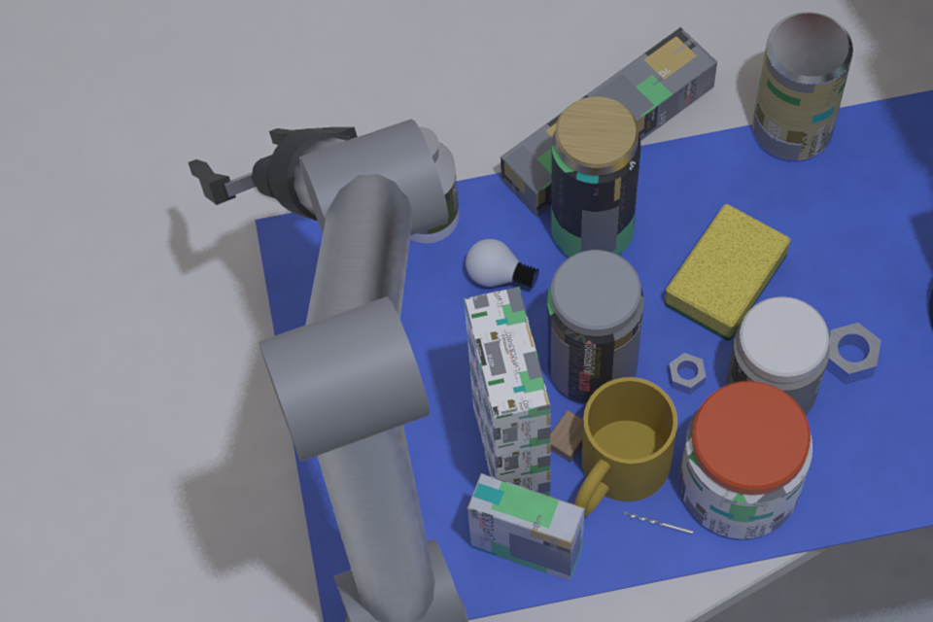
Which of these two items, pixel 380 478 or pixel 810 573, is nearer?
pixel 380 478

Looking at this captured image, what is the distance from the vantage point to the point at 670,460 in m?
1.41

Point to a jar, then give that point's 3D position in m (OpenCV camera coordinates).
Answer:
(781,349), at (0.227, 0.028, 1.374)

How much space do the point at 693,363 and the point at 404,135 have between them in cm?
40.6

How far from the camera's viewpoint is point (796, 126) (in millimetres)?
1506

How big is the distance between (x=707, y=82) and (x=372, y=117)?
278 millimetres

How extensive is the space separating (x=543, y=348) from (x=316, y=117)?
0.940 feet

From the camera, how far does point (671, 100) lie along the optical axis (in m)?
1.55

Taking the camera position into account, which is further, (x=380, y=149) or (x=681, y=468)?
(x=681, y=468)

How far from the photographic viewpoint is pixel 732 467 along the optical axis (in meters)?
1.33

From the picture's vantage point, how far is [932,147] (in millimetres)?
1557

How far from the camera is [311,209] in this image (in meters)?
1.22

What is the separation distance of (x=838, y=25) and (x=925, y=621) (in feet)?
3.23

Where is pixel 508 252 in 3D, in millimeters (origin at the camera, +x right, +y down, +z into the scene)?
(33, -46, 1496)

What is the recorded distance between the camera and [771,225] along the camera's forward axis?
153.1cm

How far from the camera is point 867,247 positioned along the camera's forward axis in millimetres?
1519

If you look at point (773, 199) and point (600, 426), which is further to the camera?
point (773, 199)

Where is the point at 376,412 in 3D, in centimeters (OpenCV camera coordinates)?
(-4.7, 5.3, 100.1)
